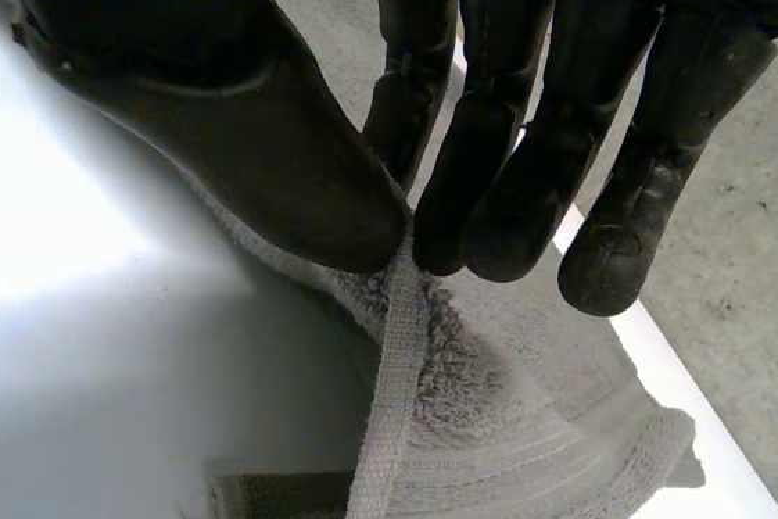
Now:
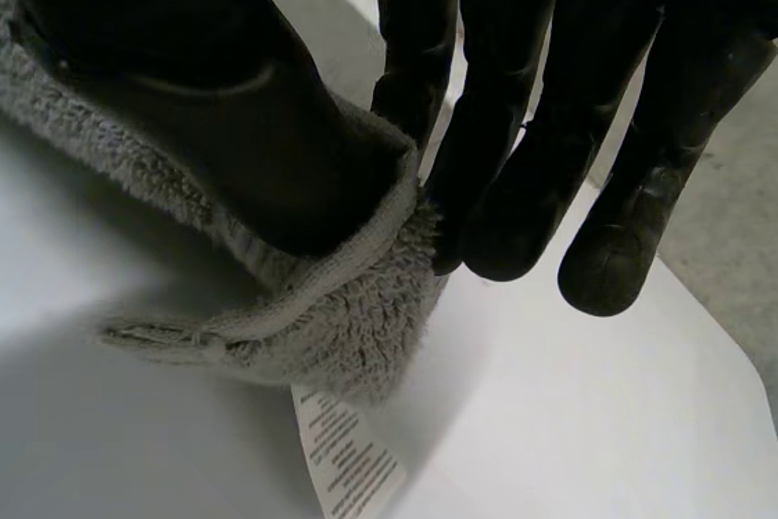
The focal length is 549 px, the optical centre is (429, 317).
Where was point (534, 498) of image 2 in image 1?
out of view
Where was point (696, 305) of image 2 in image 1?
out of view
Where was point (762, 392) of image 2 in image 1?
out of view
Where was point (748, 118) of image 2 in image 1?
out of view
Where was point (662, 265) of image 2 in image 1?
out of view
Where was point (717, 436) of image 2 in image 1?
out of view
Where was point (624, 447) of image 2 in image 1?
out of view
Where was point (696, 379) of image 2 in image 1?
out of view
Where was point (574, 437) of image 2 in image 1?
out of view
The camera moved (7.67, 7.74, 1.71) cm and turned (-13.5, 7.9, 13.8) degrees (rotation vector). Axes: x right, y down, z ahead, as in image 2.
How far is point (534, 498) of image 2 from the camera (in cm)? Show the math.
Match in image 1: out of view, so can't triangulate
Estimated depth ≈ 21.6 cm
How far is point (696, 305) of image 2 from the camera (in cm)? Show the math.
Match in image 1: out of view, so can't triangulate
Estimated depth ≈ 62.4 cm
